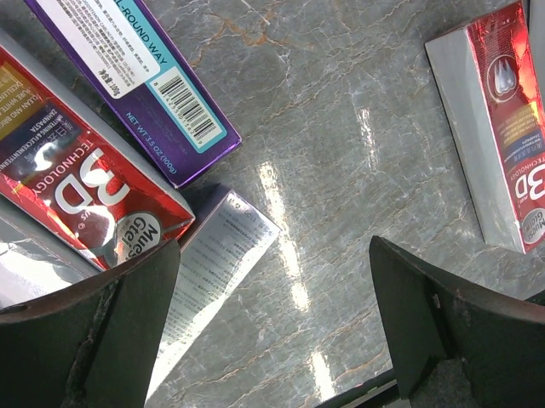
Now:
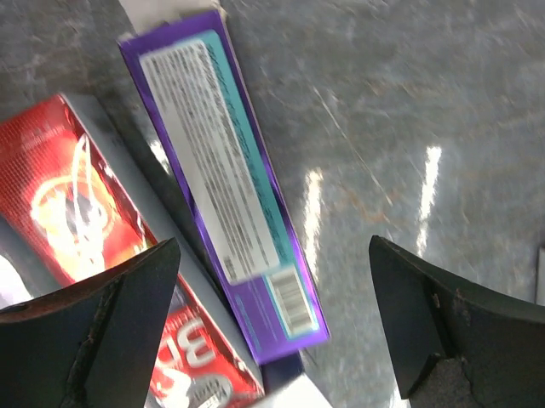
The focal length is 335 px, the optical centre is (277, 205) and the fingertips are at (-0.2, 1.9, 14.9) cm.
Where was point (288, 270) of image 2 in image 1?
[170, 71]
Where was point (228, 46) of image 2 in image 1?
out of view
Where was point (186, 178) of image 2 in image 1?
out of view
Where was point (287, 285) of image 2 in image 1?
[175, 87]
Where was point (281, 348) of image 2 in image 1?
[195, 164]
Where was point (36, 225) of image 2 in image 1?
out of view
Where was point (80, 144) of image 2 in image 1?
out of view
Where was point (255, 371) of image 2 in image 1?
[178, 198]
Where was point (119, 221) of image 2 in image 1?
out of view
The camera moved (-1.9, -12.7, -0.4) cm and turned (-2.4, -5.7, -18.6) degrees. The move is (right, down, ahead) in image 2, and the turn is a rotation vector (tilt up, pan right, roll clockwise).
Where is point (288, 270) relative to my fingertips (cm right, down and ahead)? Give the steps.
In image 1: (170, 71)
Lens distortion: small
Without the rotation = (170, 71) rotated by (2.4, 5.7, 18.6) degrees = (253, 35)
Parallax in y = 35 - 270 = -235 px
Pixels from centre = 35 - 205 = -170 px
Depth = (focal length × move down - pixels from centre × move ahead) / parallax = (335 × (-12.7) - (-170) × (-0.4)) / (-235) = (-4254.5 - 68) / (-235) = -4322.5 / (-235) = 18.4 cm
Right of the camera = (x - centre x) × depth / focal length = (288 - 277) × 18.4 / 335 = 0.6 cm
Down from the camera = (y - centre y) × depth / focal length = (270 - 205) × 18.4 / 335 = 3.6 cm
Offset = (right, down, depth) - fingertips = (0.6, 3.6, 18.4) - (-0.2, 1.9, 14.9) = (0.8, 1.7, 3.5) cm
If I closed now, would that point be between the fingertips? no
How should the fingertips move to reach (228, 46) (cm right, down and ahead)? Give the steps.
In image 1: out of view, so can't triangulate
Depth ≈ 15.2 cm
Right of the camera = (x - centre x) × depth / focal length = (228 - 277) × 15.2 / 335 = -2.2 cm
Down from the camera = (y - centre y) × depth / focal length = (46 - 205) × 15.2 / 335 = -7.2 cm
Offset = (right, down, depth) - fingertips = (-2.2, -7.2, 15.2) - (-0.2, 1.9, 14.9) = (-2.0, -9.1, 0.3) cm
If I closed now, would that point be between the fingertips? no
